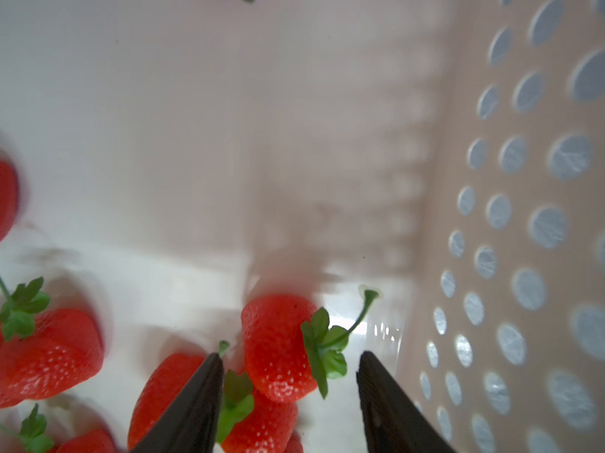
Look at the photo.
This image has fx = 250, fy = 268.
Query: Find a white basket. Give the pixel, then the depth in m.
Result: (173,157), 0.113 meters
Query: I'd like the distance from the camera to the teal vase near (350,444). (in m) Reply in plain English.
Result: I can't tell, because I don't see any teal vase.
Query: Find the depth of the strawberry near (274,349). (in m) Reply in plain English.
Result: About 0.111 meters.
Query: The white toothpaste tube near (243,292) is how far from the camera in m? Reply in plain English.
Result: I don't see any white toothpaste tube in this image.
